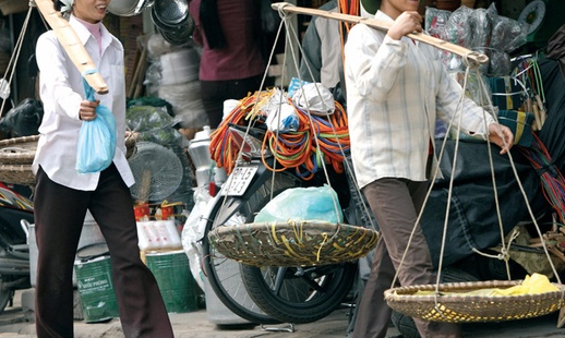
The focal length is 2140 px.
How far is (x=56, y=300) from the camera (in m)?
10.6

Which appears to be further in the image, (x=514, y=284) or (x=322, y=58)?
(x=322, y=58)

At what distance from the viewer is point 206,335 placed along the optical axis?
42.9 feet

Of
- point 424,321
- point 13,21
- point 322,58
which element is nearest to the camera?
point 424,321

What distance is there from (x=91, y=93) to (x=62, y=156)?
39cm

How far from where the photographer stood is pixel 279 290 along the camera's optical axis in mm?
11943

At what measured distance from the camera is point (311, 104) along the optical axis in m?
12.0

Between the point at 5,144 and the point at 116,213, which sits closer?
the point at 116,213

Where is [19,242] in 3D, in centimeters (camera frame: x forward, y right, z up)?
(1580, -194, -54)

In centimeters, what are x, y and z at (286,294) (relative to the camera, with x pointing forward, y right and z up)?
(1234, 2, -73)

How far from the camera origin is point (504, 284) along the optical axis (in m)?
9.60

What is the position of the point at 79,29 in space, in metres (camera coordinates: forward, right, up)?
(10.40, -0.99, 0.68)

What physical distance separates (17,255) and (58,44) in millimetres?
5454

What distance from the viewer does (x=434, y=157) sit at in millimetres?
9705

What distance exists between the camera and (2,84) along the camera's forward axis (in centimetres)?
1280

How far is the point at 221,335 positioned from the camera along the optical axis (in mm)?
12955

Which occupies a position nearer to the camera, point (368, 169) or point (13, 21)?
point (368, 169)

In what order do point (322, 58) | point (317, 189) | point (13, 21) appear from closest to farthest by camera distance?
point (317, 189)
point (322, 58)
point (13, 21)

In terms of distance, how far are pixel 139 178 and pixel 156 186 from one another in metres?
0.16

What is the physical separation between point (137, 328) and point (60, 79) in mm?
1261

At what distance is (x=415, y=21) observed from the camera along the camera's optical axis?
9022mm

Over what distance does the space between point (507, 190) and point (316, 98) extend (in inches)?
51.3

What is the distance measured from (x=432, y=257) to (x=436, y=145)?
627 millimetres
